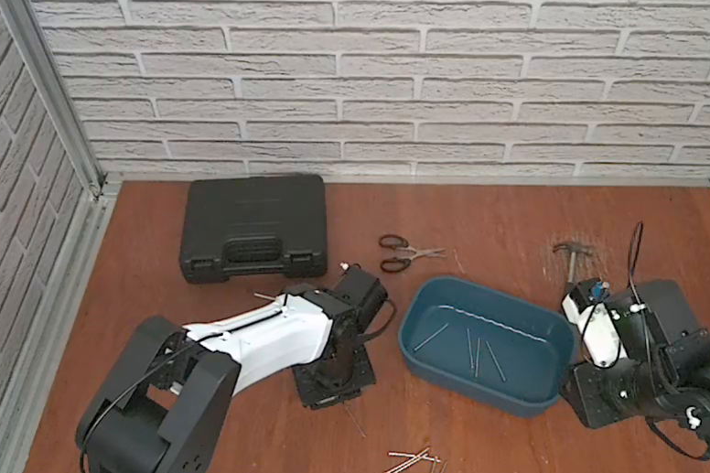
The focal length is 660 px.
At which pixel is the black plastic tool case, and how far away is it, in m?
(267, 223), 1.106 m
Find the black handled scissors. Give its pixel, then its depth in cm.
(395, 241), 114.1 cm
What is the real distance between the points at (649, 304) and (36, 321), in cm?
94.4
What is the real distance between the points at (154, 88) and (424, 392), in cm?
67.2
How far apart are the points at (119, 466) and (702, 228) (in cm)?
103.8
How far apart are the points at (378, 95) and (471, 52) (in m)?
0.172
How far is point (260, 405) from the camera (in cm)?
94.9
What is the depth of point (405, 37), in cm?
104.7
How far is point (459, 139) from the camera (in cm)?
120.7
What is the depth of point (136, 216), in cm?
118.2
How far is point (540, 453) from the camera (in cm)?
90.8
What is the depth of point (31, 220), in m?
1.064
